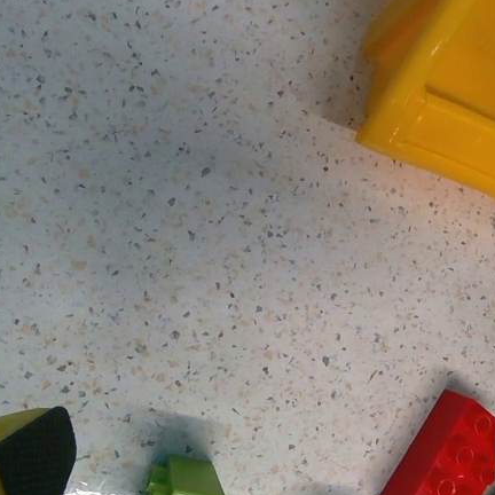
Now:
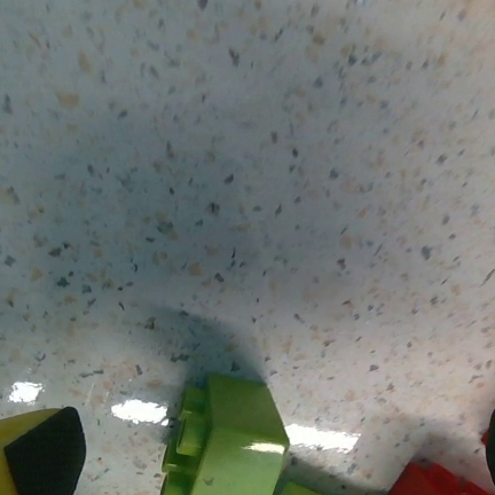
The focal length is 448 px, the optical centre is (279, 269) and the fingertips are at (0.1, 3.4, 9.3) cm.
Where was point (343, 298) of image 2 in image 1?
[267, 395]
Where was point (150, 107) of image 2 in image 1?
[135, 267]
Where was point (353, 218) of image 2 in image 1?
[273, 338]
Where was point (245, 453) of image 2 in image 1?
out of view
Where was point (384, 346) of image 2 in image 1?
[298, 430]
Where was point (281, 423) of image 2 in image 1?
[222, 492]
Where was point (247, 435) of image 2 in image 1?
out of view
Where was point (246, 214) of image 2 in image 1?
[198, 338]
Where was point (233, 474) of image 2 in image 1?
out of view
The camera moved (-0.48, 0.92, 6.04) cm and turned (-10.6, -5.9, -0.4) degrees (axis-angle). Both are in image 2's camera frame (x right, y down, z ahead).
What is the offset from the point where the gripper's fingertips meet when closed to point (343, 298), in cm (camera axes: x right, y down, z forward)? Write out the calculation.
Same point in image 1: (267, 395)
Lens distortion: small
Corrected for the turn = (267, 395) rotated by (10.6, 5.9, 0.4) degrees = (312, 309)
Shift in x = 312 - 343 = -31 px
Pixels from centre = 312 - 279 = 33 px
Depth = (focal length × move right - pixels from centre × move ahead) / shift = (448 × (-0.48) - 33 × 6.04) / (-31) = (-215.04 - 199.32) / (-31) = -414.36 / (-31) = 13.4 cm
Right of the camera = (x - centre x) × depth / focal length = (343 - 279) × 13.4 / 448 = 1.9 cm
Down from the camera = (y - centre y) × depth / focal length = (298 - 269) × 13.4 / 448 = 0.9 cm
From the fingertips = (right, down, depth) - fingertips = (1.9, 0.9, 13.4) - (0.1, 3.4, 9.3) = (1.8, -2.5, 4.1) cm
Would closing now pinch that exact spot? no
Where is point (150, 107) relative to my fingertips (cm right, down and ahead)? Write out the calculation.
Same point in image 1: (135, 267)
Lens distortion: small
Corrected for the turn = (135, 267) rotated by (10.6, 5.9, 0.4) degrees = (183, 183)
Shift in y = 183 - 107 = 76 px
Pixels from centre = 183 - 269 = -86 px
Depth = (focal length × move down - pixels from centre × move ahead) / shift = (448 × 0.92 - (-86) × 6.04) / 76 = (412.16 - (-519.44)) / 76 = 931.6 / 76 = 12.3 cm
Right of the camera = (x - centre x) × depth / focal length = (150 - 279) × 12.3 / 448 = -3.5 cm
Down from the camera = (y - centre y) × depth / focal length = (107 - 269) × 12.3 / 448 = -4.4 cm
From the fingertips = (right, down, depth) - fingertips = (-3.5, -4.4, 12.3) - (0.1, 3.4, 9.3) = (-3.6, -7.8, 3.0) cm
Would closing now pinch that exact spot? no
